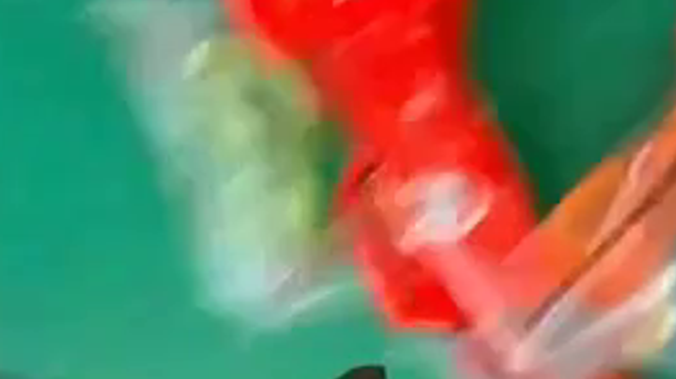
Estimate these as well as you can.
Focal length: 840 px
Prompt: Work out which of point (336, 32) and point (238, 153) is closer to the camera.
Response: point (336, 32)

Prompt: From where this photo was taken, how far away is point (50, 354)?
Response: 0.237 m

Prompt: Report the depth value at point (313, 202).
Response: 0.147 m

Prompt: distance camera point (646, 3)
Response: 0.107 m

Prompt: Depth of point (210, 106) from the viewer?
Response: 0.142 m

